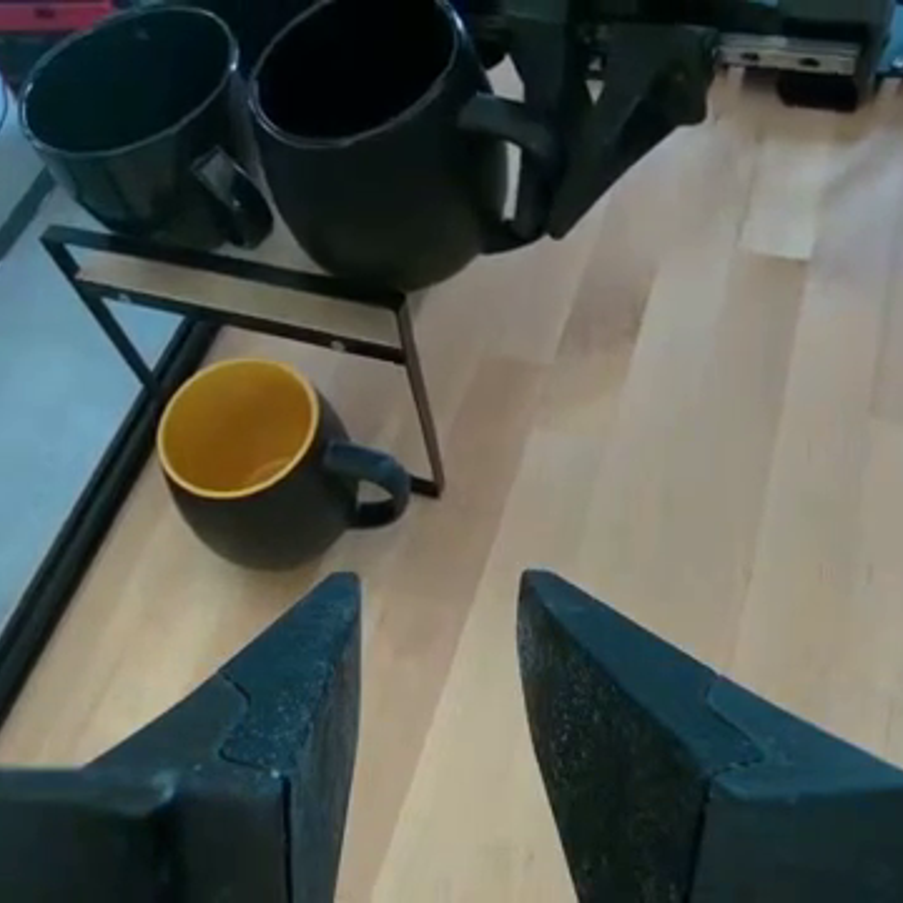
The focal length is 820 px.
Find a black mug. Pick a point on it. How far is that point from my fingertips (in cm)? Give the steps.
Where the fingertips would meet: pixel (436, 601), depth ≈ 11.0 cm
Black mug: pixel (362, 174), depth ≈ 31.2 cm
Ahead = object depth − fingertip depth = 31.2 − 11.0 = 20.2 cm
Right of the fingertips ≈ -0.9 cm
Down from the fingertips ≈ -12.9 cm
Total distance = √(ahead² + right² + down²) = √(20.2² + (-0.9)² + (-12.9)²) = 24.0 cm
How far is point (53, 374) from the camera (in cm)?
171.9
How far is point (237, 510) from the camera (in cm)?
40.7
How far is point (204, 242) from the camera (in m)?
0.393
